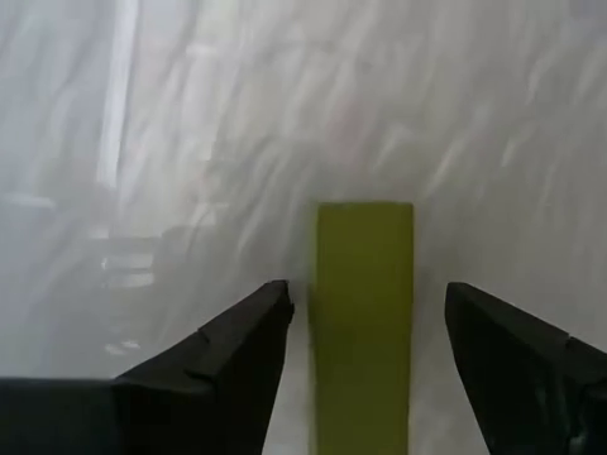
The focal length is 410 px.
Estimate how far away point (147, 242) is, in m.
0.104
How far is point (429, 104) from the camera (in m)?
0.110
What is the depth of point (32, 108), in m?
0.097
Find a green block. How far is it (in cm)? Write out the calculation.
Location: (361, 292)
Edges: (311, 328), (410, 328)
Apparent size = 410 - 311 = 99 px
True size: about 2.5 cm
Distance = focal length * true size / apparent size = 410 * 2.5 / 99 = 10.4 cm
